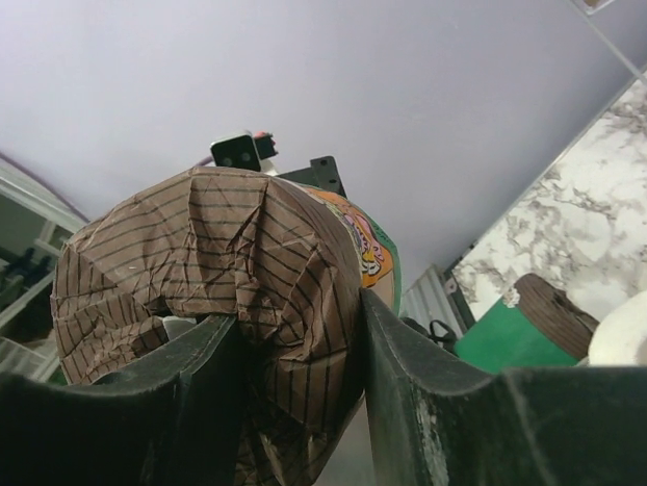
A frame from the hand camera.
Operator: Depth check: is the spot at (580,187) in front of the spot at (46,254) from the camera's point of view? Write 1 for yes and 0 for no.
Robot: 1
Operator: Is the gap between the camera and the spot at (447,130) smaller than 30 cm? Write 1 for yes and 0 for no.
Robot: 0
Operator: What is the distance between the camera and the spot at (591,86), in centimetres? Leave out the unit.
Robot: 64.6
Operator: the spot at (278,100) vs the spot at (215,336), which is further away
Robot: spot at (278,100)
Operator: Tell me the distance from the viewpoint to the spot at (304,71). [centimetres] Leave out the unit.
Robot: 64.9
Operator: Checking: how far is the spot at (580,187) from the spot at (591,86), in centimetres? Leave out the unit.
Robot: 19.9
